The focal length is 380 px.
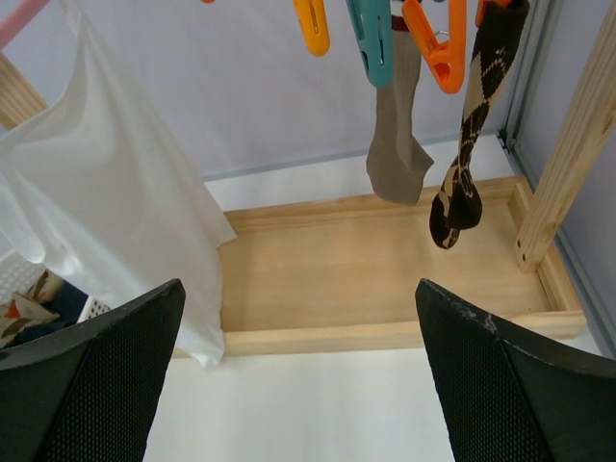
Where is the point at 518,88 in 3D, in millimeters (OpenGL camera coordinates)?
(365, 254, -648)

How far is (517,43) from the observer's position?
241 millimetres

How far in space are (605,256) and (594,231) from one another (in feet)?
0.123

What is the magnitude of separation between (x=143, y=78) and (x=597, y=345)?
77.7 centimetres

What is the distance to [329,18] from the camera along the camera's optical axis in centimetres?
56.7

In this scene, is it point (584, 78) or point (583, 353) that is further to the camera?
point (584, 78)

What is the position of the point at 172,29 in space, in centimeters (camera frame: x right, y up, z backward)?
(-20.9, 31.7, -57.8)

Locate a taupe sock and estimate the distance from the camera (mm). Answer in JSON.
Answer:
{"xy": [397, 144], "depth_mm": 381}

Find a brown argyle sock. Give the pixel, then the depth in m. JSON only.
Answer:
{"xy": [474, 135], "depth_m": 0.283}

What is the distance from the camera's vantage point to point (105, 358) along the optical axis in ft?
0.297

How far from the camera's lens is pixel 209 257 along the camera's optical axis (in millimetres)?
591

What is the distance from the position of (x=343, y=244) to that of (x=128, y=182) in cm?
33.3

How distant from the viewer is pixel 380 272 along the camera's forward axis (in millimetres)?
571

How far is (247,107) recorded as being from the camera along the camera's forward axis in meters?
0.689

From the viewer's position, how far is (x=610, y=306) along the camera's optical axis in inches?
19.38

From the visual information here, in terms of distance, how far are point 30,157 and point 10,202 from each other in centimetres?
3.8

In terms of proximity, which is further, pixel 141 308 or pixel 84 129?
pixel 84 129

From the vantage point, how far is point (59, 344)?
8.4 centimetres

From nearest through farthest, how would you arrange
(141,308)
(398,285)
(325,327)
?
(141,308) < (325,327) < (398,285)
